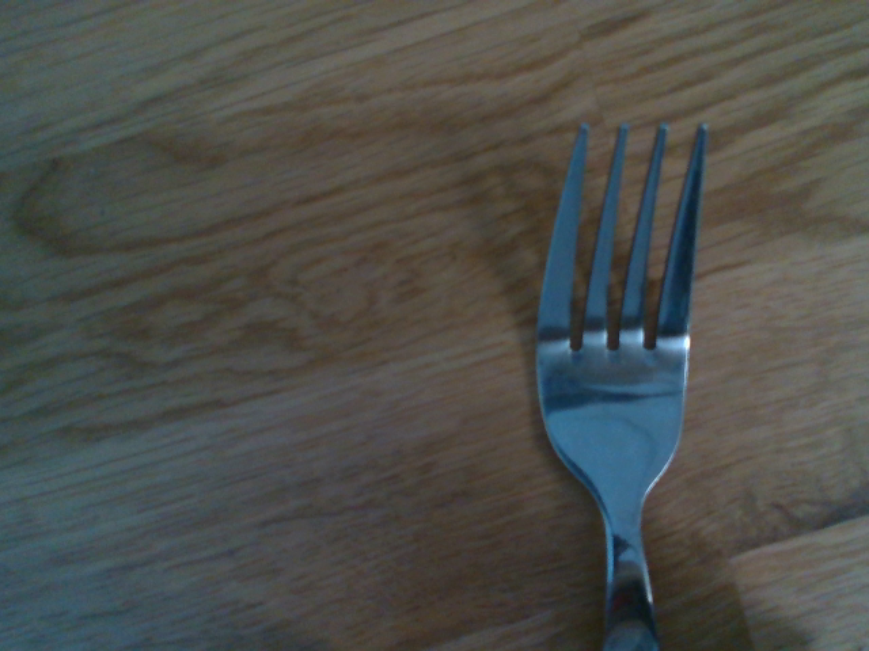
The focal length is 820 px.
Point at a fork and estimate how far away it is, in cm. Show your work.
Pixel: (618, 393)
Opposite edges: (537, 378), (685, 390)
Apparent span = √((685 − 537)² + (390 − 378)²) = 148 px
True span ≈ 2.7 cm
Distance from the camera = focal length × true span / apparent span = 820 × 2.7 / 148 = 15.0 cm
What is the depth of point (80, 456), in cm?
14.6
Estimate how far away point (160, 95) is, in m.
0.150
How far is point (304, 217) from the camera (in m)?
0.150
